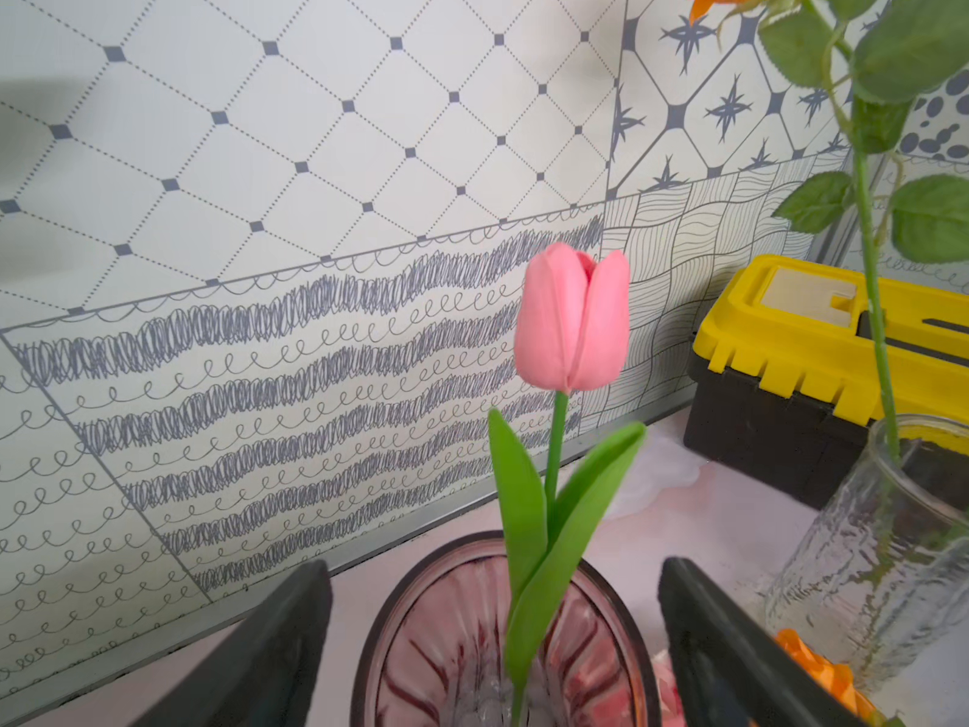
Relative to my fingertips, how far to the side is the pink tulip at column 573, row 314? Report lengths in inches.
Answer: 0.9 in to the right
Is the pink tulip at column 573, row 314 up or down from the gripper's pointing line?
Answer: Up
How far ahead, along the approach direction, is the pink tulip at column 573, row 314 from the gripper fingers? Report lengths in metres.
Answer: Approximately 0.044 m
